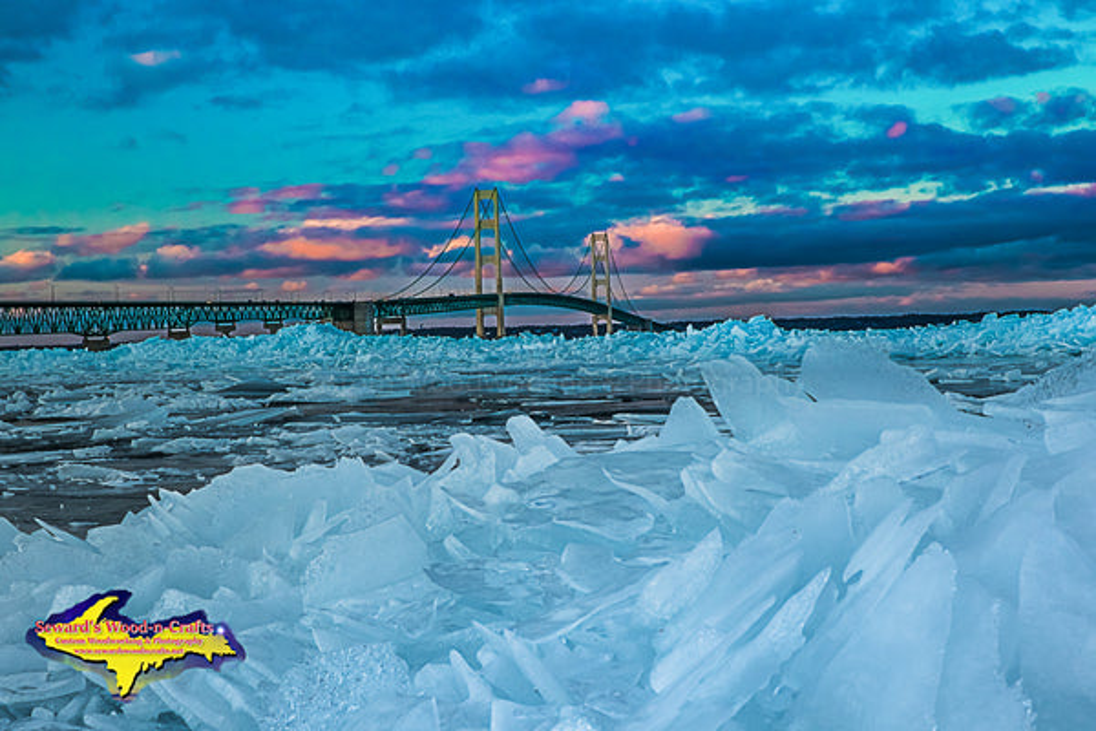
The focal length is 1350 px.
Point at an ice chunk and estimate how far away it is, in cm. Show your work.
Position in the image: (738, 667)
Opposite edges: (649, 726), (828, 580)
Size in pixels = √((828 − 649)² + (726 − 580)²) = 231 px
Real size ≈ 50.0 cm
Depth = focal length × real size ÷ size in pixels = 1350 × 50.0 ÷ 231 = 292.2 cm
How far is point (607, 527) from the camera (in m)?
3.999
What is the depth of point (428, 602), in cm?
388.7
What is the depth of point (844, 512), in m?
3.213
